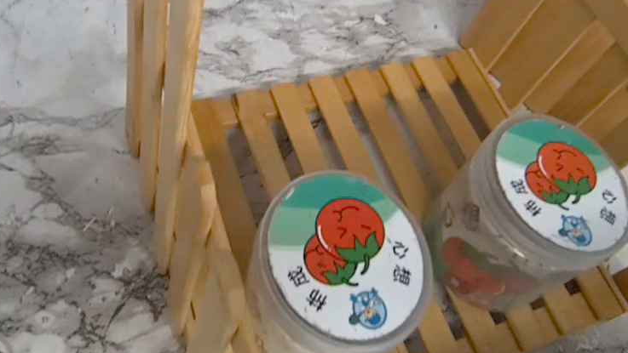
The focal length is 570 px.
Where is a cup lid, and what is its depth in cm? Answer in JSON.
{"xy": [345, 241], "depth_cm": 26.7}
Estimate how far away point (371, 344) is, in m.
0.243
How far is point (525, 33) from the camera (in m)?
0.425
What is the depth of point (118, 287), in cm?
34.1
